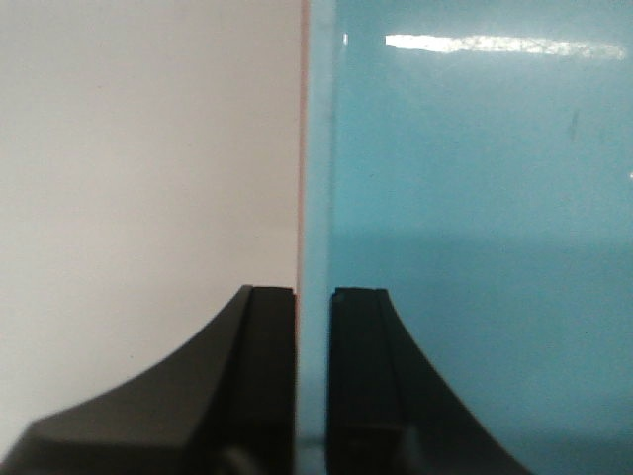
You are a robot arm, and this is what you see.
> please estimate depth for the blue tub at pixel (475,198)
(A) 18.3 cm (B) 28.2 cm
(A)
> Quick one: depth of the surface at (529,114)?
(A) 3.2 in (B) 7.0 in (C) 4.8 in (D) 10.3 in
(B)
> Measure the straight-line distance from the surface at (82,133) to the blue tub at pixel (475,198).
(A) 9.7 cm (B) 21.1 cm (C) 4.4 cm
(B)
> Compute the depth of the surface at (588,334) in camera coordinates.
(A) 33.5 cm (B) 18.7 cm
(B)
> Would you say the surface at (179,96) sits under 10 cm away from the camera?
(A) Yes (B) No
(B)
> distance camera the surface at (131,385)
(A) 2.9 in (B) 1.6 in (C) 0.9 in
(A)
